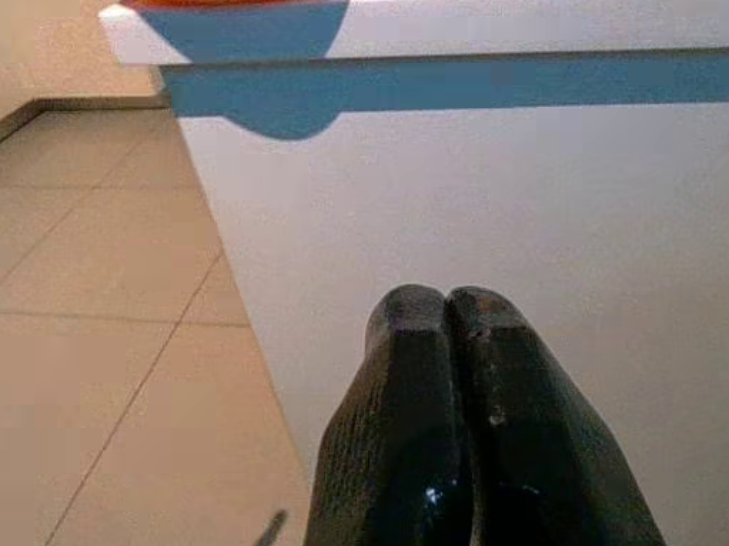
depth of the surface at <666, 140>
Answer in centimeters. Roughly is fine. 37 cm
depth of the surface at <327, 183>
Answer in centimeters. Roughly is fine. 44 cm
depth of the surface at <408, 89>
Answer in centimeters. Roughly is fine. 38 cm
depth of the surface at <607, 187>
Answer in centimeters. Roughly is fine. 40 cm
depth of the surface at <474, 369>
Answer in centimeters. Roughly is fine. 7 cm
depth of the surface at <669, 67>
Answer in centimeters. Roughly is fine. 34 cm
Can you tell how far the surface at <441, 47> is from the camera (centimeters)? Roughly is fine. 35 cm
